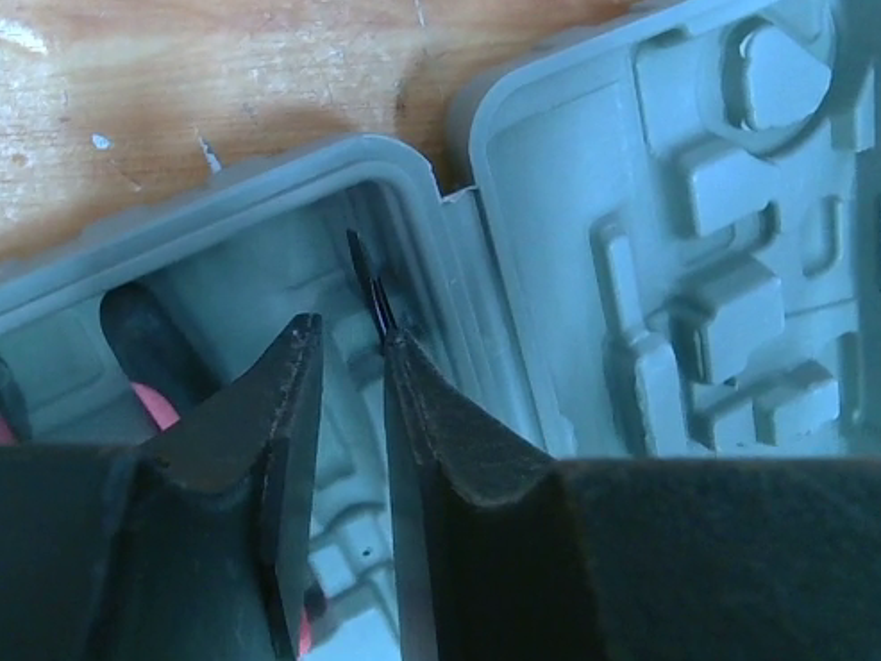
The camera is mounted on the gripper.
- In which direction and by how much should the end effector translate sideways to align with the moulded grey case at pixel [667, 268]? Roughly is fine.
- The arm's lateral step to align the jaws with the moulded grey case at pixel [667, 268] is 0.08 meters to the right.
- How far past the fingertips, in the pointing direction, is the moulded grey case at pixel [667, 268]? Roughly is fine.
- The fingertips would come level with the moulded grey case at pixel [667, 268] after a forward move of 0.04 meters.
